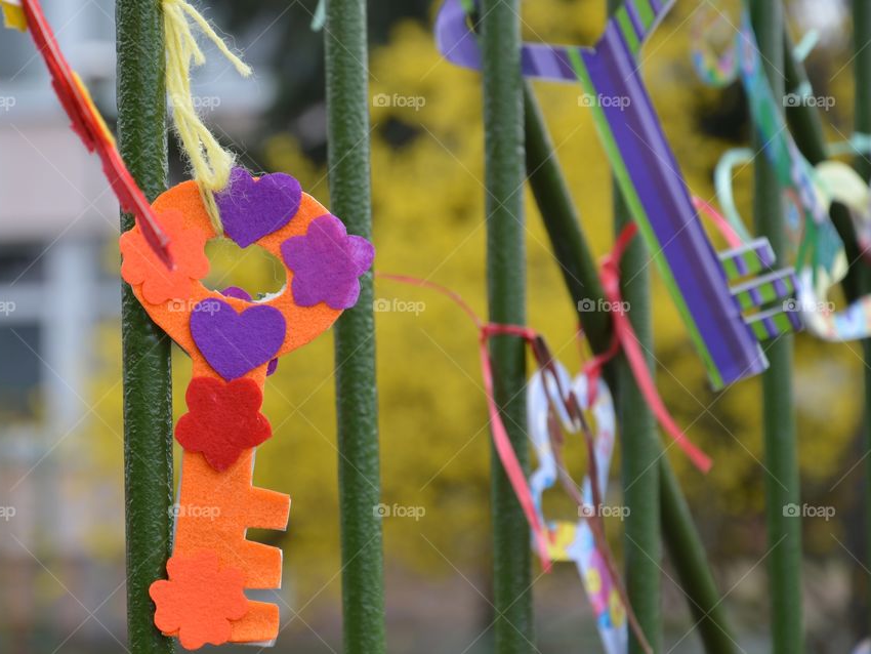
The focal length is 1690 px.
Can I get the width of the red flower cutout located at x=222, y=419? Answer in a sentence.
The width across the red flower cutout located at x=222, y=419 works out to 1.2 inches.
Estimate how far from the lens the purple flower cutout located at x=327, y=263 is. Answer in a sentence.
From the lens, the purple flower cutout located at x=327, y=263 is about 21.6 inches away.
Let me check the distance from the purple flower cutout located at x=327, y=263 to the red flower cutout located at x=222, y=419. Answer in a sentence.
Going straight from the purple flower cutout located at x=327, y=263 to the red flower cutout located at x=222, y=419 covers 2.4 inches.
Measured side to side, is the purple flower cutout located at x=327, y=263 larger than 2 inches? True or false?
False
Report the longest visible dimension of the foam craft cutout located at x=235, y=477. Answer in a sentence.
The physical length of the foam craft cutout located at x=235, y=477 comes to roughly 5.8 inches.
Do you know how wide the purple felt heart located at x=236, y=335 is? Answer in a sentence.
Width-wise, the purple felt heart located at x=236, y=335 comes in at 1.2 inches.
